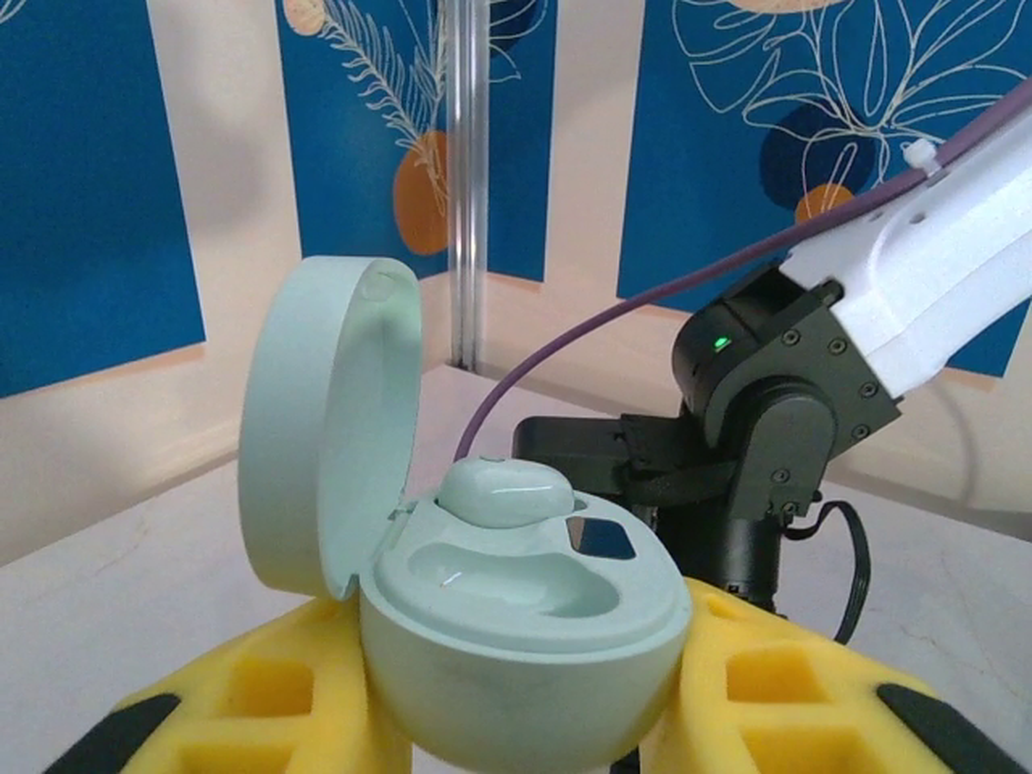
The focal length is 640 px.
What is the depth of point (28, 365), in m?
0.507
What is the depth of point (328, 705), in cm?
6.0
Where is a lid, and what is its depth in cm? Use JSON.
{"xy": [345, 313], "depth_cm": 6.2}
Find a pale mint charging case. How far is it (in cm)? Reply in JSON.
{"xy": [571, 669], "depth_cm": 5.9}
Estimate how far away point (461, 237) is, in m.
0.902
